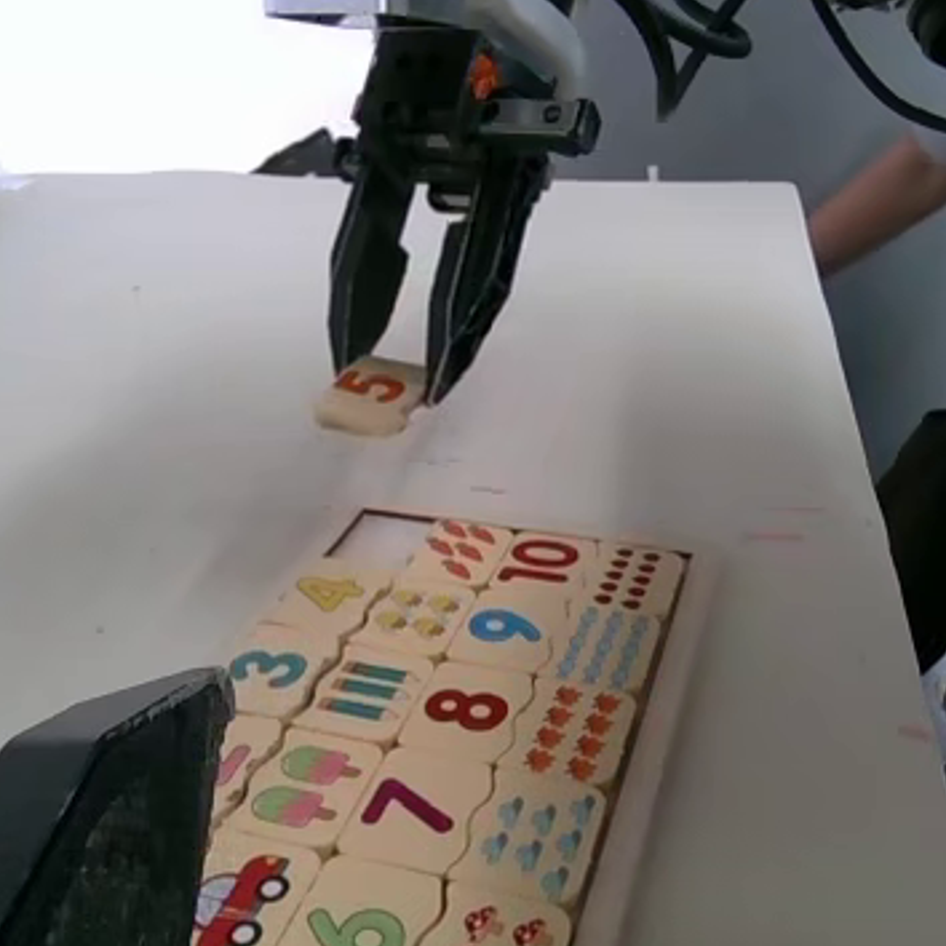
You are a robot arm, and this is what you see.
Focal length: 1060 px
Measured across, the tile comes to 3.2 cm.
